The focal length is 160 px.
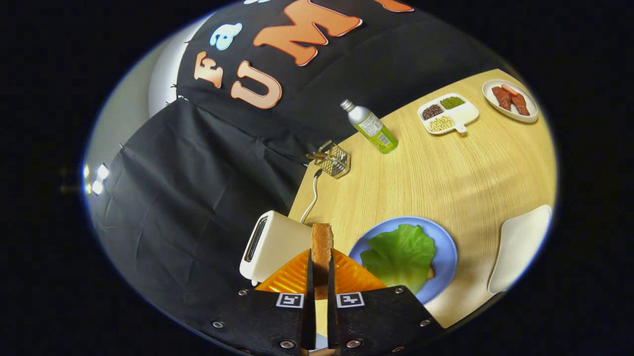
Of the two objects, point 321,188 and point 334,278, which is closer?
point 334,278

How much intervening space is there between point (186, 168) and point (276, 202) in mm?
703

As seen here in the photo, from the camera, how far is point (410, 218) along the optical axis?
231 mm

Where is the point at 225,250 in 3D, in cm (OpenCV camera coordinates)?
(-59.2, 47.3, 80.2)

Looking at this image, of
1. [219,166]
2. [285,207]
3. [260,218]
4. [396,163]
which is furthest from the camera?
[285,207]

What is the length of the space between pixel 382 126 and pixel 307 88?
17.49 inches

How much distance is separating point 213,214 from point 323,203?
758 mm

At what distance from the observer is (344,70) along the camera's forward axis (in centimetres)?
46.2

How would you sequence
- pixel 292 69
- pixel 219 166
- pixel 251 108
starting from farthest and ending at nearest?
pixel 219 166
pixel 251 108
pixel 292 69

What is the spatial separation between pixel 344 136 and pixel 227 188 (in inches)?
31.71

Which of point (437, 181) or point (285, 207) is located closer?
point (437, 181)

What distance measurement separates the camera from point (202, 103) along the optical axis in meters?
0.802

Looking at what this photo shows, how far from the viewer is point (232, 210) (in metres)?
0.910

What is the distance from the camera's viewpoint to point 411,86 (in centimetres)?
42.1

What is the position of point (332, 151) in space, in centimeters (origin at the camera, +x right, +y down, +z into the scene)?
(3.4, -12.2, 50.6)

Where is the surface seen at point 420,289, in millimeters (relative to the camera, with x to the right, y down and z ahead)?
(137, 168, 146)

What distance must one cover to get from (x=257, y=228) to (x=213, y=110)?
1066 mm

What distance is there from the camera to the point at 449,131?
266 millimetres

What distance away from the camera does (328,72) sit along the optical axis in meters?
0.490

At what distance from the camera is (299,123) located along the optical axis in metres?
0.859

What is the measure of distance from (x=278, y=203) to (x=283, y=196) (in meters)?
0.077

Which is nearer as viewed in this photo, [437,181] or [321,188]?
[437,181]

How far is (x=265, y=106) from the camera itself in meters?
0.770
